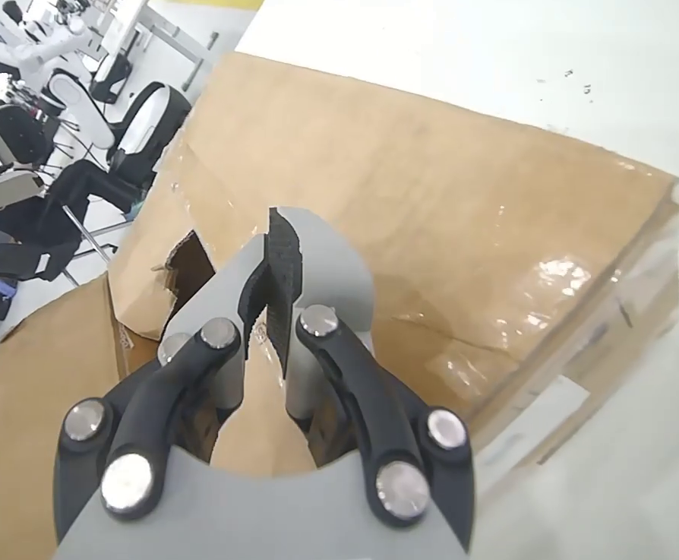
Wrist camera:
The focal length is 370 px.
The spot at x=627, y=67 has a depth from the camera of 24.1 centimetres.
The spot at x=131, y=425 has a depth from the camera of 6.3 centimetres.
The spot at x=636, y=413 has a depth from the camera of 20.8 centimetres.
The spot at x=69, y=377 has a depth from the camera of 23.9 centimetres.
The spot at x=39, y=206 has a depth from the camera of 149.1 centimetres.
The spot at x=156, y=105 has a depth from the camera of 182.8 centimetres.
